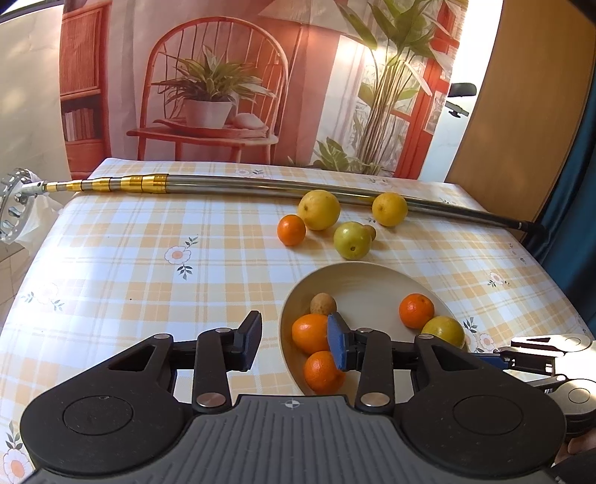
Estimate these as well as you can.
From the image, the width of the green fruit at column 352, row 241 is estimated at 2 inches.
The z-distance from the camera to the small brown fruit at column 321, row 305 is 10 inches.
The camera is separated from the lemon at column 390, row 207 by 16 inches.
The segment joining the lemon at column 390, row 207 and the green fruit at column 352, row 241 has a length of 5 inches.
